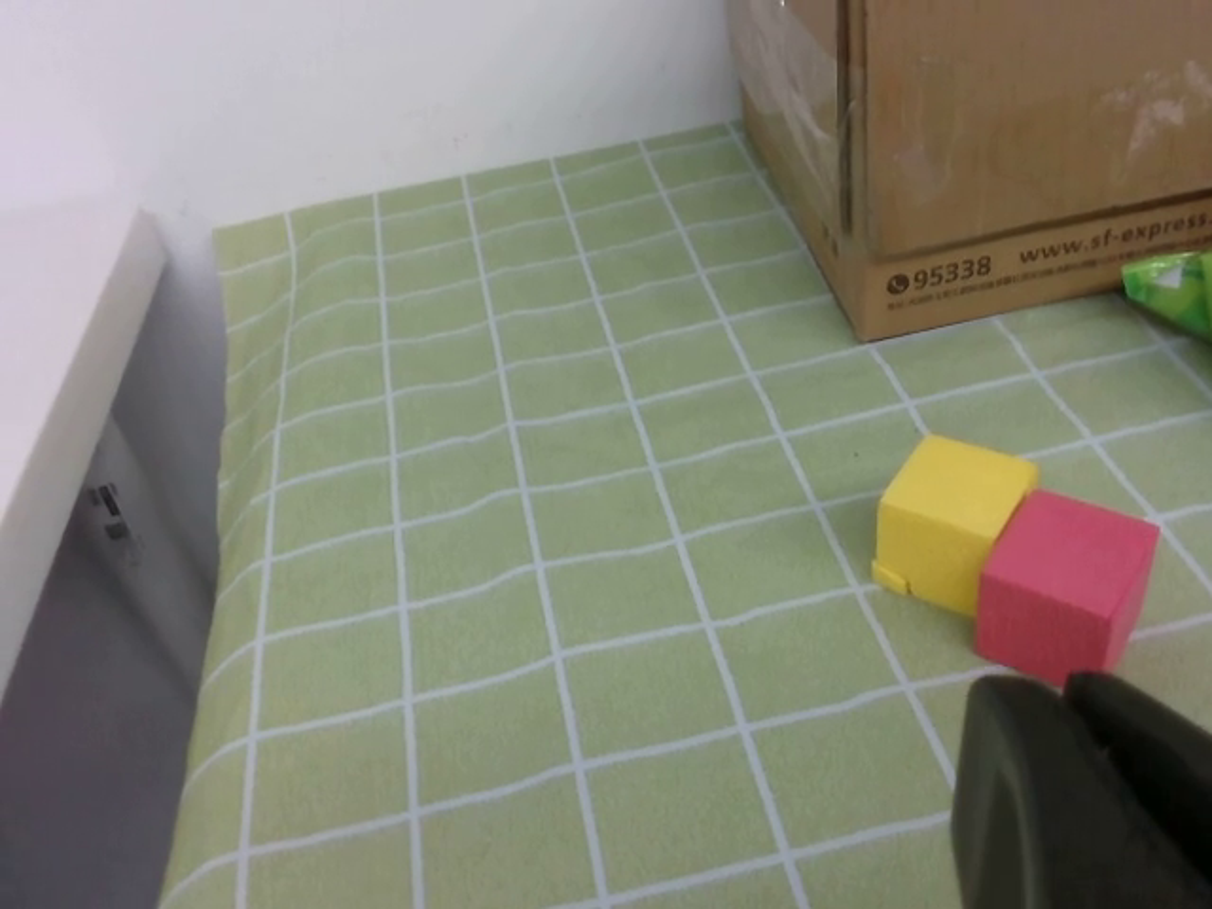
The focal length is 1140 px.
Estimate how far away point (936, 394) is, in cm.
43.1
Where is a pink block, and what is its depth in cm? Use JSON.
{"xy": [1070, 563], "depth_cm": 31.1}
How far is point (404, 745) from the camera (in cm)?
34.5
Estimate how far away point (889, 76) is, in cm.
37.8
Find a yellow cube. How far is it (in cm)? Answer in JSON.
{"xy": [953, 497], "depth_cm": 33.8}
